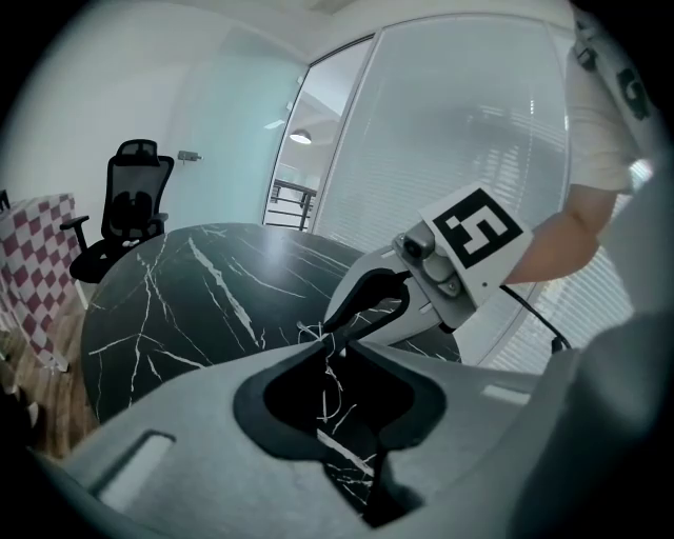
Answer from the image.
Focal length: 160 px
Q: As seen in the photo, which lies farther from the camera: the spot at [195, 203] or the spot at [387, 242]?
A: The spot at [195, 203].
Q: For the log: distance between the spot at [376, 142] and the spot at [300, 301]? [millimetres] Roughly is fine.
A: Roughly 860mm.
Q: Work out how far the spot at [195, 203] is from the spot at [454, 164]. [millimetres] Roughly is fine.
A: Roughly 1876mm.
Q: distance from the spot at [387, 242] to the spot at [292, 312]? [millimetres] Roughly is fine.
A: Roughly 592mm.
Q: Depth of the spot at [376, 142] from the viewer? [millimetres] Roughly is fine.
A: Roughly 685mm.
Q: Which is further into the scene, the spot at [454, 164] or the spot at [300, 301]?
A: The spot at [454, 164].
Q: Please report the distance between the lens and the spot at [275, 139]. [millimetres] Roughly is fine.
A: Roughly 1352mm.
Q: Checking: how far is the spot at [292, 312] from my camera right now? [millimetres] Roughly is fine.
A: Roughly 244mm.
